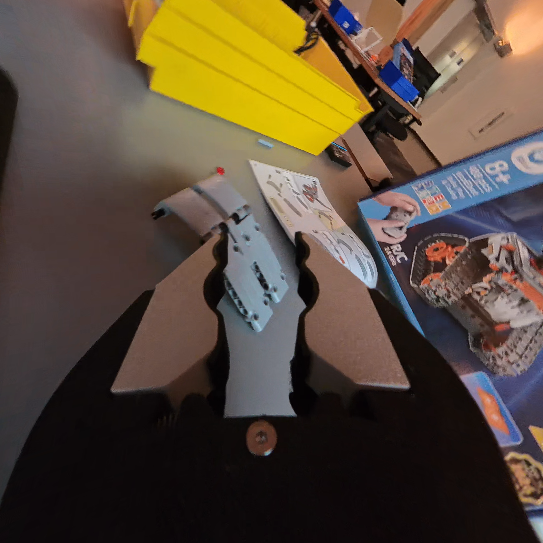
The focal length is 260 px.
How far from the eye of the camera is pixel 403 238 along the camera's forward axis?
30.4cm

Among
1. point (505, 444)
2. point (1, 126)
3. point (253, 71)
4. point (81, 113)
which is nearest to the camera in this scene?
point (1, 126)

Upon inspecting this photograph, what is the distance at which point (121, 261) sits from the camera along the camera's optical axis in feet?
0.53

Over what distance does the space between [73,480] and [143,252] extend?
0.466 feet

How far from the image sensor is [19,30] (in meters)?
0.20

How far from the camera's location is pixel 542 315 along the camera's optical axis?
0.24 m

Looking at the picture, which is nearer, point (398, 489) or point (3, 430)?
point (398, 489)

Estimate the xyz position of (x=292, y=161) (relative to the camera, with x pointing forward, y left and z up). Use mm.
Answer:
(366, -30, 161)

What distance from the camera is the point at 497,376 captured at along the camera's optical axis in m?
0.24

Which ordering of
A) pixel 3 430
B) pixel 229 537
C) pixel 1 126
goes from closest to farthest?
pixel 229 537 → pixel 3 430 → pixel 1 126

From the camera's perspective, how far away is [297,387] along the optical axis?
0.19 meters

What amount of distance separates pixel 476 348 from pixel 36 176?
1.210 feet

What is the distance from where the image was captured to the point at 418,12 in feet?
8.17

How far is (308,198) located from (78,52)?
0.892 feet

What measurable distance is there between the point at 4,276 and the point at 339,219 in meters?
0.32

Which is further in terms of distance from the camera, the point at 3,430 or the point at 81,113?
the point at 81,113

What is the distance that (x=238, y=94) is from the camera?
0.28 metres

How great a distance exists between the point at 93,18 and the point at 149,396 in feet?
1.29

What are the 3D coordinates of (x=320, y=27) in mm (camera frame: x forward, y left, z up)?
(2184, -433, 2178)

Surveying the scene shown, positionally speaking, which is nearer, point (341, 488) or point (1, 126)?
point (341, 488)

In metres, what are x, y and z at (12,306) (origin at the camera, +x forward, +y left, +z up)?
(0.122, 0.123, -0.016)

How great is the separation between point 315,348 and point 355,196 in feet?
1.35

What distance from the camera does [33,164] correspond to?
0.15 m
